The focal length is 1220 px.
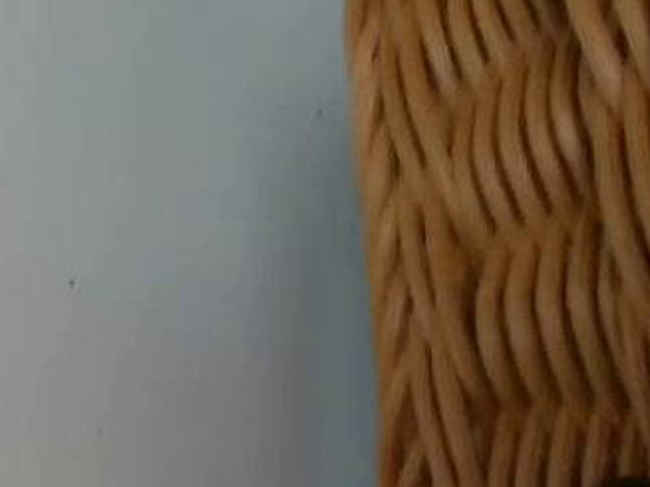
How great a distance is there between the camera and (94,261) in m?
0.25

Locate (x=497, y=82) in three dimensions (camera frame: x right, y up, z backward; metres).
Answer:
(0.021, 0.020, -0.152)

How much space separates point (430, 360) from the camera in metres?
0.16

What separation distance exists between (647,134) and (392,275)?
0.05 metres

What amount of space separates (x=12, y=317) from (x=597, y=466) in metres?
0.14

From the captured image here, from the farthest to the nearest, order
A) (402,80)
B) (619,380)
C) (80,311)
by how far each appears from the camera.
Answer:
(80,311) → (402,80) → (619,380)

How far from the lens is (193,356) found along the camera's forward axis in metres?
0.27

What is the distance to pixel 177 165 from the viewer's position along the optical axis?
10.74 inches

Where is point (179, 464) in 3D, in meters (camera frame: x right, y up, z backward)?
(-0.031, -0.047, -0.261)

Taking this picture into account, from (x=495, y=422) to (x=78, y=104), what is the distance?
13.8 cm

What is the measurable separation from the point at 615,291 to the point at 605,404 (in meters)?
0.01

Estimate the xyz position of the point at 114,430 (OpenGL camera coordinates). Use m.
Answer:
(-0.044, -0.039, -0.252)

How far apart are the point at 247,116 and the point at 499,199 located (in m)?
0.15

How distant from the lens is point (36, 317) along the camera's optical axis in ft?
0.80

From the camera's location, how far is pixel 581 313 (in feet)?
0.44

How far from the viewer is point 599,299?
0.13 m

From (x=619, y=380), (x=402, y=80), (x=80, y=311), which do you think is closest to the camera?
(x=619, y=380)

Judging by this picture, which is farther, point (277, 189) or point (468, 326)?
point (277, 189)

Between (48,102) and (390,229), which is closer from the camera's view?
(390,229)

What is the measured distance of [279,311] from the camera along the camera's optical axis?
0.943ft

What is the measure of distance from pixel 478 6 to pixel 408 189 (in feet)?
0.09

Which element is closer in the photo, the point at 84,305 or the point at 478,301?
the point at 478,301

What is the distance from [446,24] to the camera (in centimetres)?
16.1
